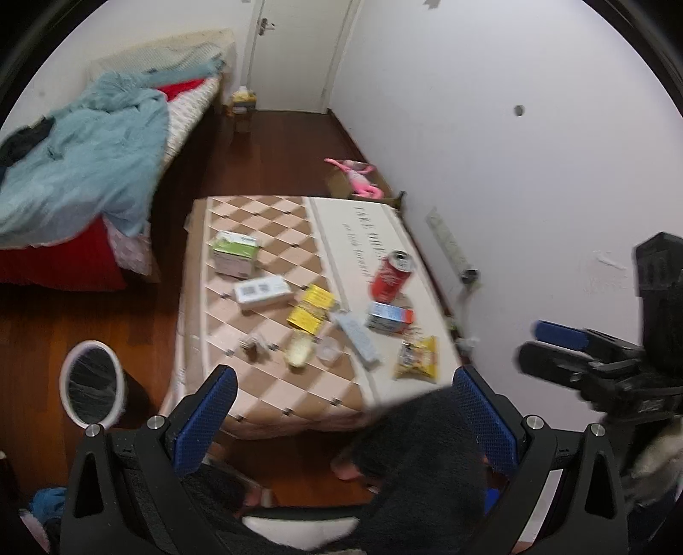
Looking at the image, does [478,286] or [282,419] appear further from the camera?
[478,286]

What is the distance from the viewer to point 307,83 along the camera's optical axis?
2.011 metres

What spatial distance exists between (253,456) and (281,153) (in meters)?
1.807

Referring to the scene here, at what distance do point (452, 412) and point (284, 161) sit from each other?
1.725m

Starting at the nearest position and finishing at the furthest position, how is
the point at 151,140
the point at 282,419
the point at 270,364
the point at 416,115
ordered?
the point at 282,419, the point at 270,364, the point at 151,140, the point at 416,115

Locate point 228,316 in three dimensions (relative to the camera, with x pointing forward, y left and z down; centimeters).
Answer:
(46.2, 22.2, 4.9)

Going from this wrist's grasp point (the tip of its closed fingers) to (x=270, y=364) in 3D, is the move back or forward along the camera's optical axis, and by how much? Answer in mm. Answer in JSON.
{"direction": "forward", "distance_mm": 304}

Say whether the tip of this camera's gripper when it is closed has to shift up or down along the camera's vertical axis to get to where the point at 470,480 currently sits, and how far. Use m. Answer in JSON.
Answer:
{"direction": "down", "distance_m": 0.251}

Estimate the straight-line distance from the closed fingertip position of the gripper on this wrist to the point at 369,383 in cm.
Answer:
35.9

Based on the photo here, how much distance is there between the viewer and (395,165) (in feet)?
4.560

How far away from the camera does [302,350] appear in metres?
0.456

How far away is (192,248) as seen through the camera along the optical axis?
1.711ft

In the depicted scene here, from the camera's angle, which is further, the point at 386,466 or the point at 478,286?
the point at 478,286

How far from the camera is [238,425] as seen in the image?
369mm

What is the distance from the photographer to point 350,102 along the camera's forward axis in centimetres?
183.2

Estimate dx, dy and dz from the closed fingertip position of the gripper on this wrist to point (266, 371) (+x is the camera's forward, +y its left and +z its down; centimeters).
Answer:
(29.5, 13.6, 10.5)

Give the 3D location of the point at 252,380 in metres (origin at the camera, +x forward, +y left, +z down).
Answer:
(0.409, 0.158, 0.154)

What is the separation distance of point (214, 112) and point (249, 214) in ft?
7.454

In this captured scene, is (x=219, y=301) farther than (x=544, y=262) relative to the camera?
No

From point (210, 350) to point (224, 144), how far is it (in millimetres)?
1797

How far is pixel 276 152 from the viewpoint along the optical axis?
64.65 inches

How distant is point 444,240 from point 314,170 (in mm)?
1008

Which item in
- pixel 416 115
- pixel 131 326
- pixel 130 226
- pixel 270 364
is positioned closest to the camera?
pixel 270 364

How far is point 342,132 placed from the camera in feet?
6.767

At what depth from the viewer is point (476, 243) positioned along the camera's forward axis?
0.929 meters

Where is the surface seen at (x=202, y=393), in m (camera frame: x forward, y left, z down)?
(0.084, 0.054, 0.040)

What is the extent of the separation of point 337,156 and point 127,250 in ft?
5.288
